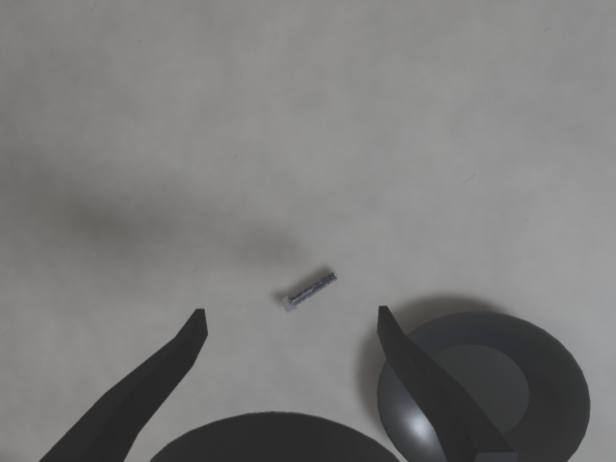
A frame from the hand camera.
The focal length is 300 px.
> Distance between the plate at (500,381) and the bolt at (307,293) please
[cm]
About 16.5 cm.
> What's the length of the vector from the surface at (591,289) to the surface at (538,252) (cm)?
4.5 cm
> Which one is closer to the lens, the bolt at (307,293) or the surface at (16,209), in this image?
The bolt at (307,293) is closer.
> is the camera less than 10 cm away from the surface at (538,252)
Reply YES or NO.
NO
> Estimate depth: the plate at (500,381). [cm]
It's roughly 23.3 cm from the lens.
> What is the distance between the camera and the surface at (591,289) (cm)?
Depth: 21.7 cm.
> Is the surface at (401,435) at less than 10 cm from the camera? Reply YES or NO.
NO
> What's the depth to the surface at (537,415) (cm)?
Around 22.9 cm.
